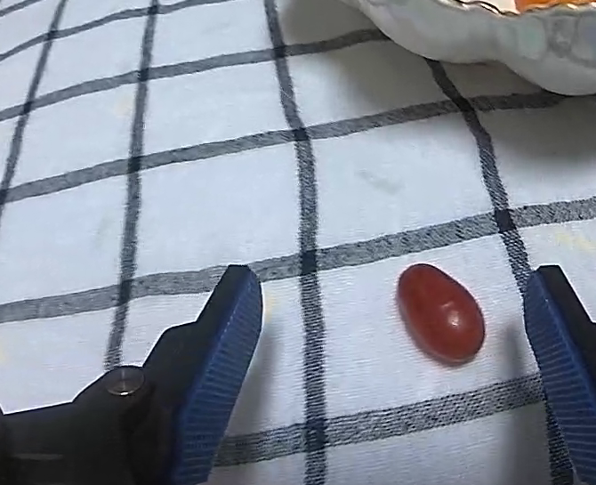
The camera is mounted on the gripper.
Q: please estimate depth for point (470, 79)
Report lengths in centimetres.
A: roughly 19.6 cm
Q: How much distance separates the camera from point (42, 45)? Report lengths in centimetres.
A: roughly 25.3 cm
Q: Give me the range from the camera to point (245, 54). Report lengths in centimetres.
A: roughly 22.4 cm
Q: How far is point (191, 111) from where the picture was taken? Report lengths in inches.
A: roughly 8.2 in
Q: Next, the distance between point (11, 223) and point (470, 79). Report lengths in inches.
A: roughly 7.4 in
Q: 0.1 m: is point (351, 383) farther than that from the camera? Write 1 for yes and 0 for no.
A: 1
